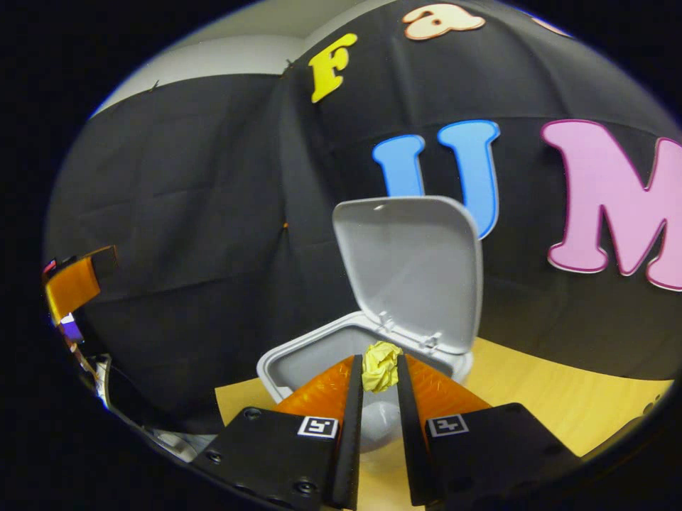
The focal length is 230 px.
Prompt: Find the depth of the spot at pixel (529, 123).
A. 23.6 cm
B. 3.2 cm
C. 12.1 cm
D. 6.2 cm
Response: A

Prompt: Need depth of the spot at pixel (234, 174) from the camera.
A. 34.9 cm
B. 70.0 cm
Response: B

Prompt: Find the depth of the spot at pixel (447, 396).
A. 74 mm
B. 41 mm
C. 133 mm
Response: A

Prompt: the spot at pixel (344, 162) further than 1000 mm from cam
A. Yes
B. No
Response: B

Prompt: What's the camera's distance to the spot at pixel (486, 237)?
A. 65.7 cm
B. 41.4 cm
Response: B

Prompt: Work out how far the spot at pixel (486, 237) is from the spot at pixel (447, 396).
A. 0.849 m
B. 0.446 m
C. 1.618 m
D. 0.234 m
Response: B

